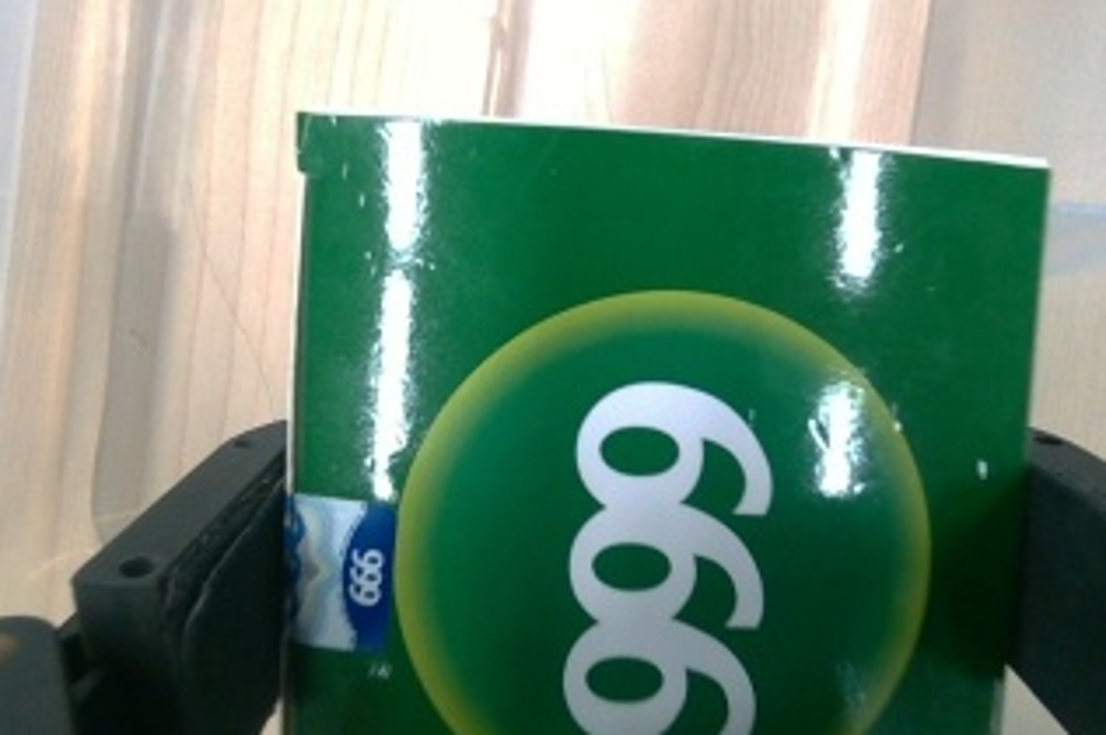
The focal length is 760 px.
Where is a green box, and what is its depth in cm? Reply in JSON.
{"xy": [663, 369], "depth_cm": 7.3}
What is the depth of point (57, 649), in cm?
6.1
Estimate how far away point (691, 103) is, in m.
0.169
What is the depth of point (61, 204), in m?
0.179
